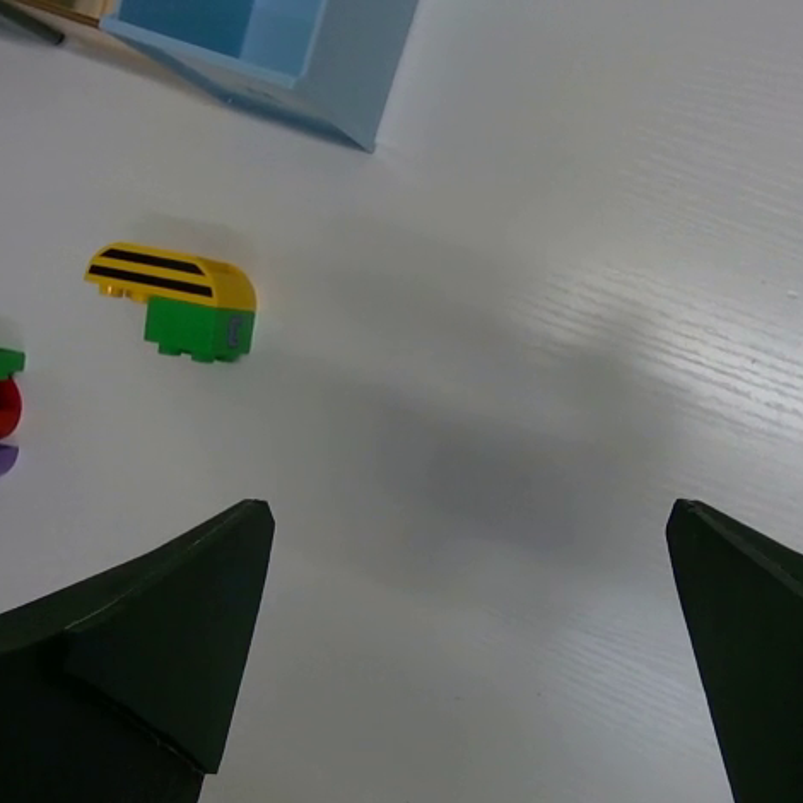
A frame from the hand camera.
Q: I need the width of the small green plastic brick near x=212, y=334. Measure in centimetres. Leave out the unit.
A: 2.2
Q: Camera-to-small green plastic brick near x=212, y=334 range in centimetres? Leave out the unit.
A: 27.4
